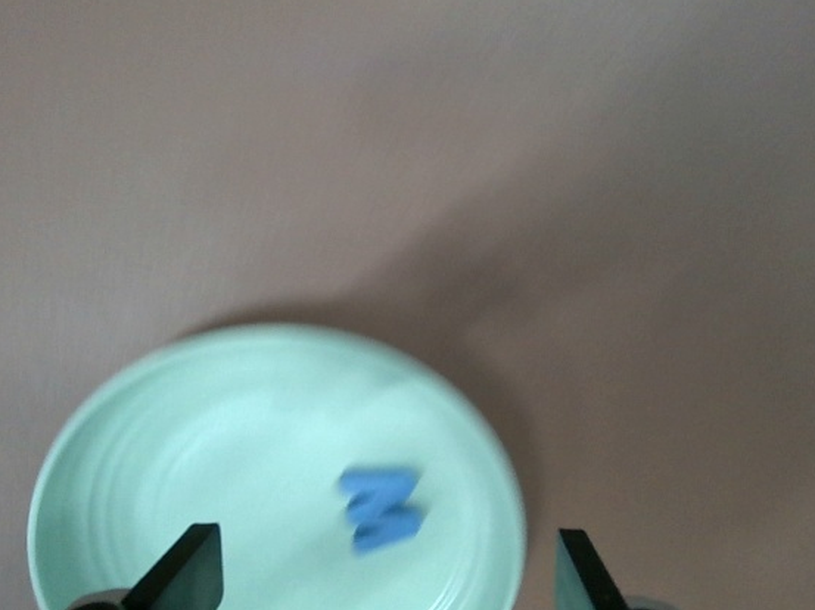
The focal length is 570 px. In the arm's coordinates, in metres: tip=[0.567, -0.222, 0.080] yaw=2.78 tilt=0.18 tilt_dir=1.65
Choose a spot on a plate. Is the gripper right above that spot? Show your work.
Plate: at (236, 428)
Spot straight below the gripper: (386, 443)
Offset right in the picture ≈ -0.062 m
Offset up in the picture ≈ 0.010 m
Picture right, in the arm's axes = (cos(yaw), sin(yaw)) = (cos(2.78), sin(2.78)) = (-0.935, 0.354)
Picture up, in the arm's axes = (-sin(yaw), cos(yaw)) = (-0.354, -0.935)
Move = offset right · picture right + offset up · picture up = -0.062 · (-0.935, 0.354) + 0.010 · (-0.354, -0.935) = (0.054, -0.031) m
New position = tip + move = (0.567, -0.222) + (0.054, -0.031) = (0.621, -0.253) m
Distance to move = √(0.054² + (-0.031)²) = 0.062 m
Lined up (within 0.02 m)? 0.062 ≥ 0.02, so no
